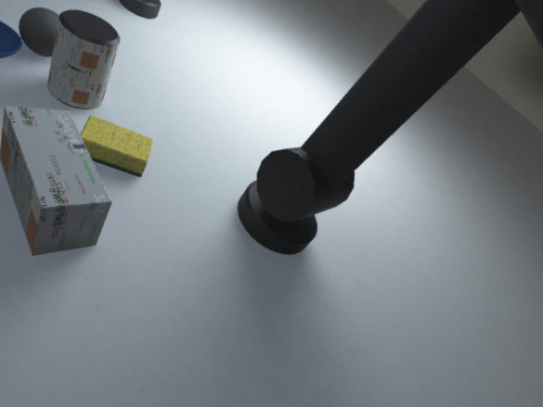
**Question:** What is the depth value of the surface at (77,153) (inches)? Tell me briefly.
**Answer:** 15.2 inches, roughly.

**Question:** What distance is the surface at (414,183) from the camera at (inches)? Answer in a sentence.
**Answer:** I'd estimate 40.8 inches.

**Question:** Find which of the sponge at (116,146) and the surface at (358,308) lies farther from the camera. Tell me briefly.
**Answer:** Farther: the surface at (358,308)

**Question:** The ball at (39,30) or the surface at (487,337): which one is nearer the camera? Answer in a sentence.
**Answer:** The ball at (39,30) is nearer the lens.

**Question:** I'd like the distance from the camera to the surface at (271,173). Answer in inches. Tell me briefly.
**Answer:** Looks like 20.2 inches.

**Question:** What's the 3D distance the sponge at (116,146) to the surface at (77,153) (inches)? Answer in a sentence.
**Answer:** My estimate is 4.1 inches.

